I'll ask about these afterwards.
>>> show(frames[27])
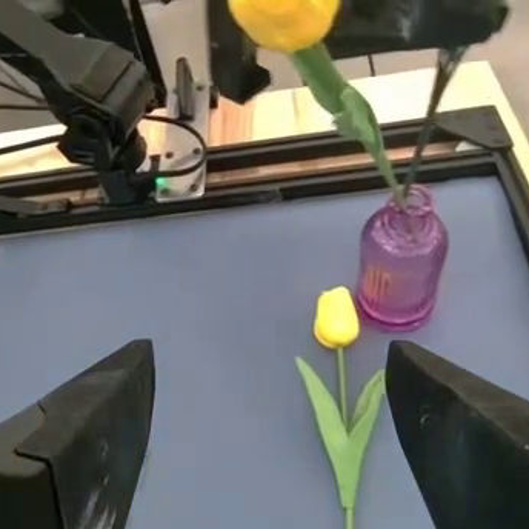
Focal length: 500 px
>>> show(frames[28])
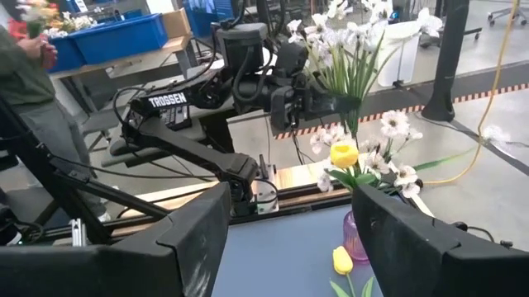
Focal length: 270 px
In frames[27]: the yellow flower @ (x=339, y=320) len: 4.9 centimetres.
